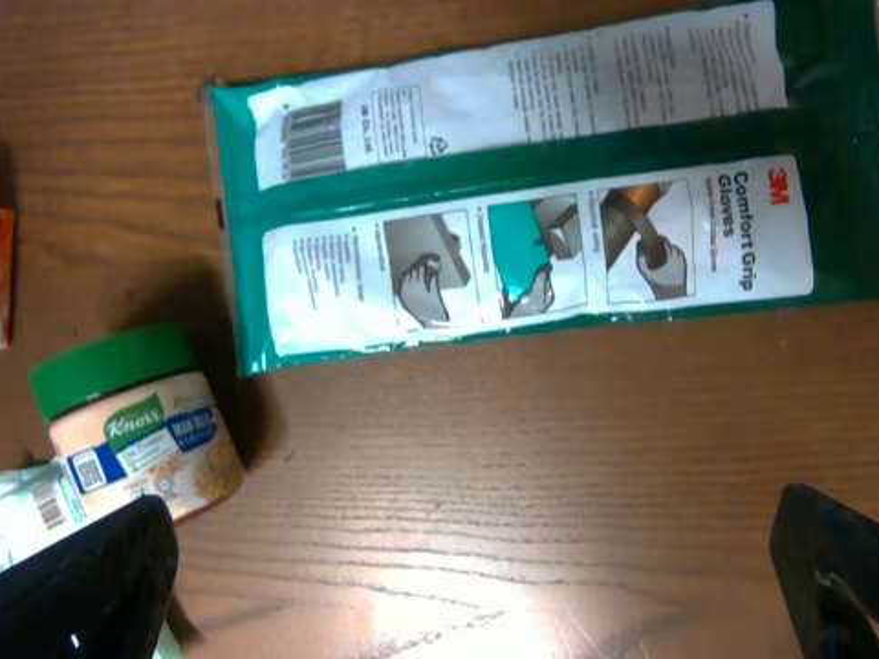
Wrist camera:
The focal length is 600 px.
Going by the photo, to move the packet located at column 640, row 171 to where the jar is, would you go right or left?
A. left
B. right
A.
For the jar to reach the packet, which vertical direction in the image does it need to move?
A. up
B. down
A.
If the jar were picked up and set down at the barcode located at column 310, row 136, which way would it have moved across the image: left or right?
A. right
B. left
A.
